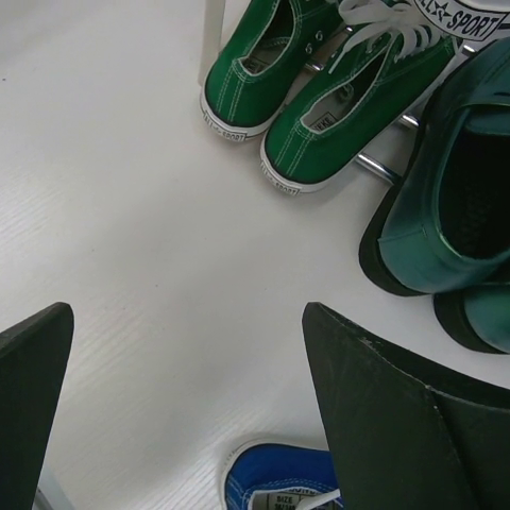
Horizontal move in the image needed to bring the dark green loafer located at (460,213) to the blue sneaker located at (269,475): left.
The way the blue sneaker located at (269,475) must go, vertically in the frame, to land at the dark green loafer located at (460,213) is up.
